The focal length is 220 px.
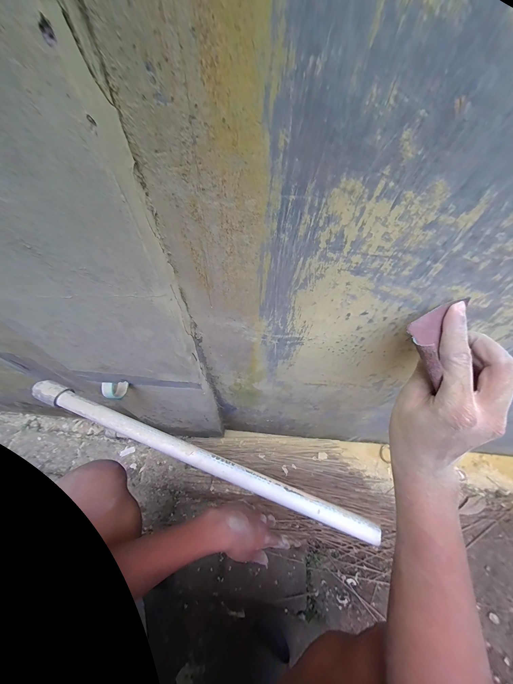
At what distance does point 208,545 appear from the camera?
1.008 ft

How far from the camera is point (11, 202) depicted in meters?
0.124

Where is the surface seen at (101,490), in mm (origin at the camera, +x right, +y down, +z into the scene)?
(-246, 235, 348)

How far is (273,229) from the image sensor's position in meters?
0.157

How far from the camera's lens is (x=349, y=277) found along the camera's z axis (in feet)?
0.609

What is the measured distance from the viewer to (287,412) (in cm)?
50.8

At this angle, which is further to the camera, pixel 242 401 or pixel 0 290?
pixel 242 401

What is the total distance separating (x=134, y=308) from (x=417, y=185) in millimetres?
227

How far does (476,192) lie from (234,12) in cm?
14.9

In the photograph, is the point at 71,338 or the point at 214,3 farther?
the point at 71,338

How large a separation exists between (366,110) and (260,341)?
0.688 feet

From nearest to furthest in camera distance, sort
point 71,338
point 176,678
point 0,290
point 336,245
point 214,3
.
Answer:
1. point 214,3
2. point 336,245
3. point 0,290
4. point 71,338
5. point 176,678

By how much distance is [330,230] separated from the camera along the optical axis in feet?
0.506

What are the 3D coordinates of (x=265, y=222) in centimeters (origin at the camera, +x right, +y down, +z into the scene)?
(0.6, -8.4, 15.3)

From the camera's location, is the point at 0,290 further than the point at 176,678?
No

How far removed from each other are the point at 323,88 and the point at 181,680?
89.7 centimetres

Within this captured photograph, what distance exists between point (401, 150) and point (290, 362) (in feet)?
0.782

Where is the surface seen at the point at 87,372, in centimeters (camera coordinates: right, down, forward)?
(-24.9, 4.4, 32.3)

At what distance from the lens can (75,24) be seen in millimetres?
87

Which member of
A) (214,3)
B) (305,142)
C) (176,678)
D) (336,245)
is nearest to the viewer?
(214,3)

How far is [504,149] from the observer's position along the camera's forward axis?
4.40 inches

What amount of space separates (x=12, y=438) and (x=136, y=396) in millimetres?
540

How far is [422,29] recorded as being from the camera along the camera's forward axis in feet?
0.281
